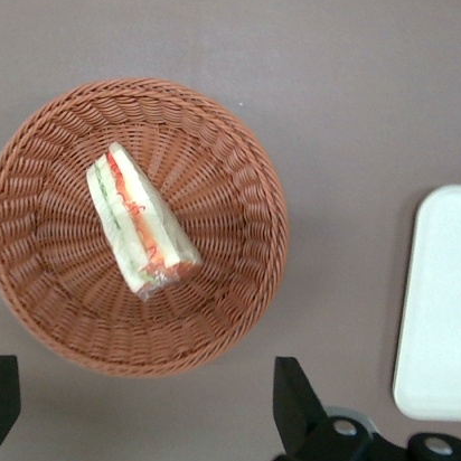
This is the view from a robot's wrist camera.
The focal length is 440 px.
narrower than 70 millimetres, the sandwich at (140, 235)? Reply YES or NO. YES
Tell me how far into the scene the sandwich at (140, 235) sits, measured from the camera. Estimated at 35.7 centimetres.
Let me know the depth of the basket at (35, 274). Its depth is about 45.6 centimetres.
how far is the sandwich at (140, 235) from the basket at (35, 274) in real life Close to 16.3 centimetres.
